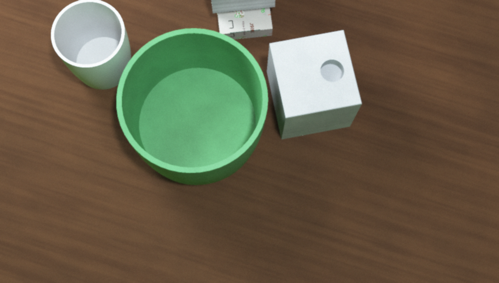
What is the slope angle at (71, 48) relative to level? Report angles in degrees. 85
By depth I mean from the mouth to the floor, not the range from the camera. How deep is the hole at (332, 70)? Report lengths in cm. 1
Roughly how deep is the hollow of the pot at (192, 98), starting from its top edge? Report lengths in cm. 7
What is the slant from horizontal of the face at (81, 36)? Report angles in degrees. 84
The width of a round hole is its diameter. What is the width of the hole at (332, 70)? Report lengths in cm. 2
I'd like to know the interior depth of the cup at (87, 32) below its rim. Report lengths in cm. 6
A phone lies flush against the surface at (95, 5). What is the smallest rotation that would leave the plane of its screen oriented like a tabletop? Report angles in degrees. 89
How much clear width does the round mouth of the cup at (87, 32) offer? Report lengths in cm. 5
